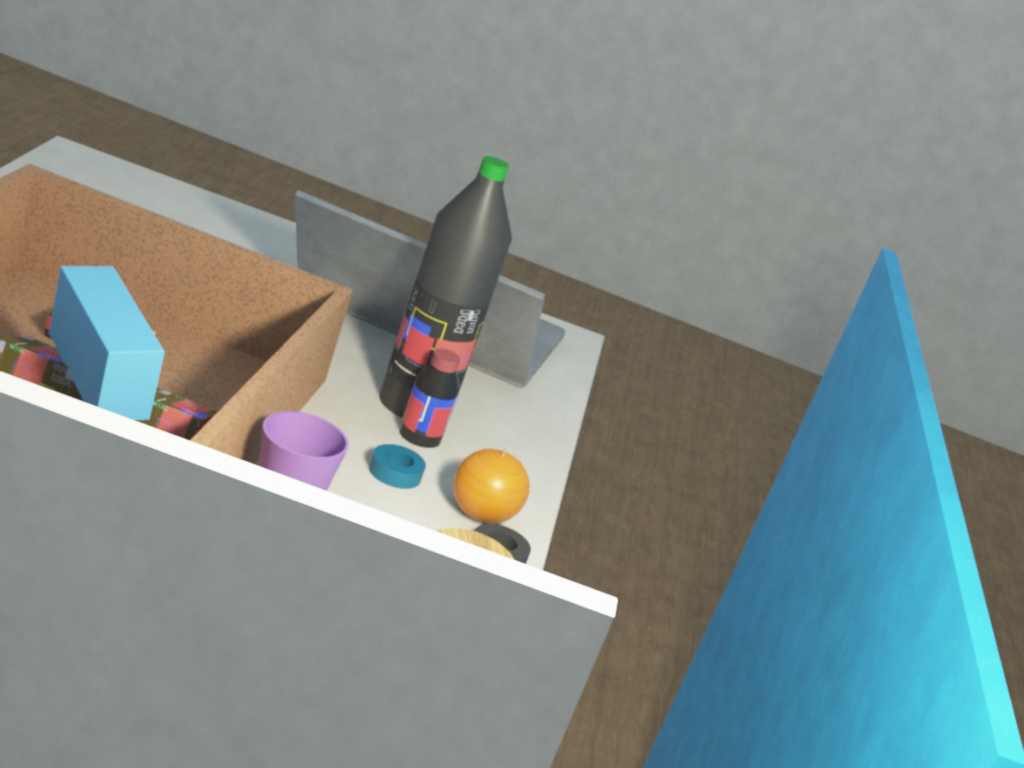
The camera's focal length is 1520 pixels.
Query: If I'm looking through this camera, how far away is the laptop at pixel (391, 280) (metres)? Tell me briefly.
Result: It's 1.85 meters away.
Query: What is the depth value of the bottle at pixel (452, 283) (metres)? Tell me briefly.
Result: Close to 1.67 meters.
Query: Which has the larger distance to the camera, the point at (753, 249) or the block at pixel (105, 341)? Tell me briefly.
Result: The point at (753, 249) is more distant.
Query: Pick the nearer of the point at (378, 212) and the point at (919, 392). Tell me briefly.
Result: Closer: the point at (919, 392)
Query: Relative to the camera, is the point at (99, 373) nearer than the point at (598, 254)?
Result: yes
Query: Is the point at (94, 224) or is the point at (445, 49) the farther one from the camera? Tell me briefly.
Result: My answer is the point at (445, 49).
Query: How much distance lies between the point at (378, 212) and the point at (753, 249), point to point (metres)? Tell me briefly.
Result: Straight line: 1.16 meters.
